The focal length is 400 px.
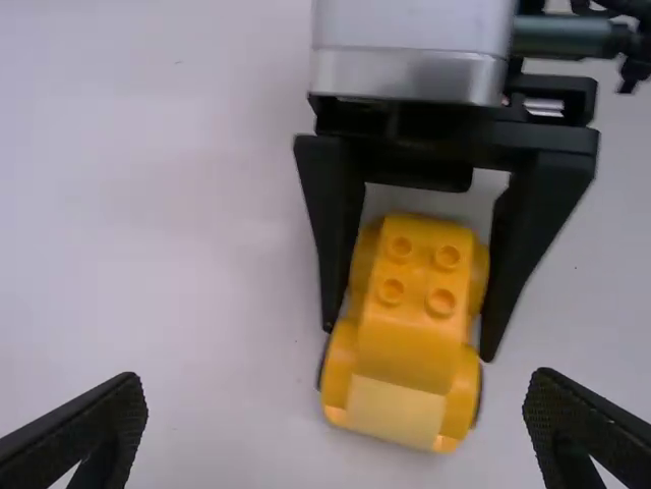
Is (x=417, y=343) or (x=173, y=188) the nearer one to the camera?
(x=417, y=343)

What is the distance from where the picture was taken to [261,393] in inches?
6.96

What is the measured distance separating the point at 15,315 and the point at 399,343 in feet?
0.64

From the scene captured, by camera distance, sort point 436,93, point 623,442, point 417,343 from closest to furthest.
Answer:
1. point 623,442
2. point 436,93
3. point 417,343

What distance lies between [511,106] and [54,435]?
0.505 feet

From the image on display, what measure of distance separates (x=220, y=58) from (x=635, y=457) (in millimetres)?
318

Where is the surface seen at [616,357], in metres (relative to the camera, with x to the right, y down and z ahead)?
(0.127, 0.049, 0.176)

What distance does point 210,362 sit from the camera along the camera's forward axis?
0.18 metres

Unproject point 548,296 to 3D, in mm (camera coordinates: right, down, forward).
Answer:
(104, 24, 192)

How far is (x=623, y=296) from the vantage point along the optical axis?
0.622 ft

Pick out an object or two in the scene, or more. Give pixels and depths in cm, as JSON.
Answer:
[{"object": "car", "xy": [412, 332], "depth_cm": 13.8}]

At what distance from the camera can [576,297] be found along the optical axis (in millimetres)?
191

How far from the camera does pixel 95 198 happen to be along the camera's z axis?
0.774 feet

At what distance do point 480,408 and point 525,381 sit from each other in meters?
0.02

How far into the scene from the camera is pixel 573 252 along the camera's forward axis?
202mm

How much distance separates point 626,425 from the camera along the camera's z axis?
0.214ft

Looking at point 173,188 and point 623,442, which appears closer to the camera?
point 623,442

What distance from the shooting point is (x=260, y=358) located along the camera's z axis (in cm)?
18.5
